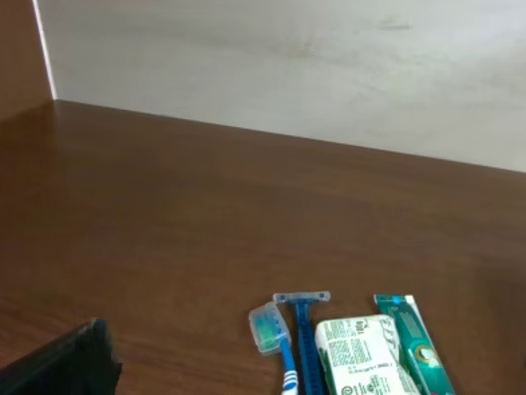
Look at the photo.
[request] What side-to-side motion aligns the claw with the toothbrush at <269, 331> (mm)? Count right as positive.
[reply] -41
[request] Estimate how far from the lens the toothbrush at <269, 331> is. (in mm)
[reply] 312
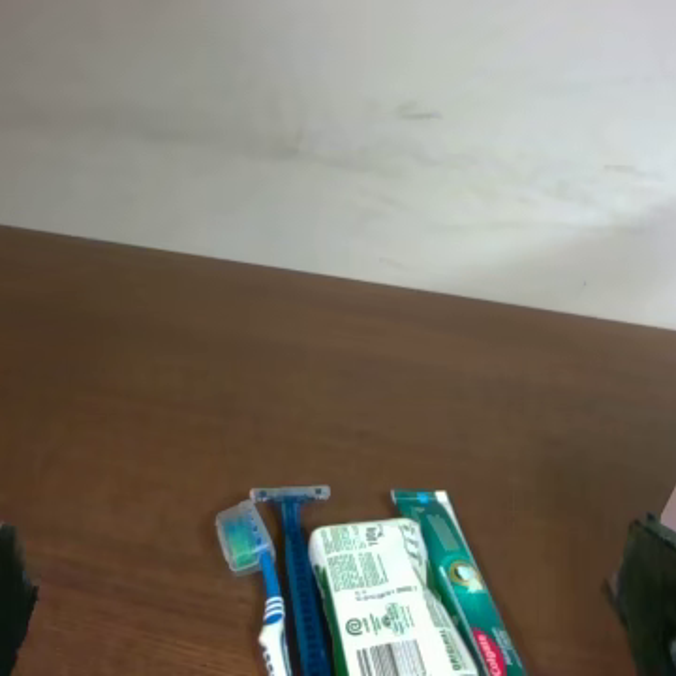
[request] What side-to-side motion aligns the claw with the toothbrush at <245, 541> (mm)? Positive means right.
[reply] -41
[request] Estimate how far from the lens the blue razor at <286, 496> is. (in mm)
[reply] 345
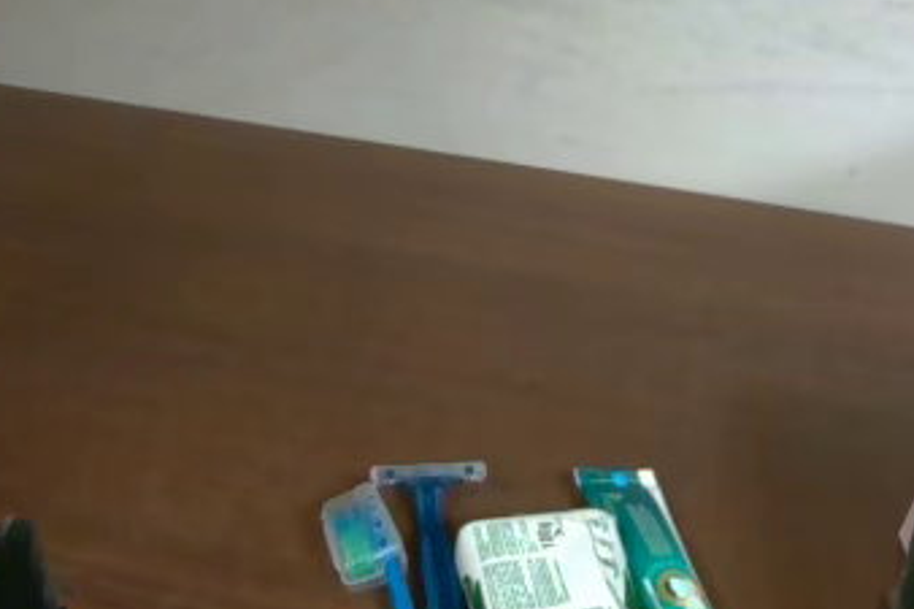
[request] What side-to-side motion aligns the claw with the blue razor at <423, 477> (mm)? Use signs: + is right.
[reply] -22
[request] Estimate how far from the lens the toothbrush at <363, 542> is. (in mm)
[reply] 312
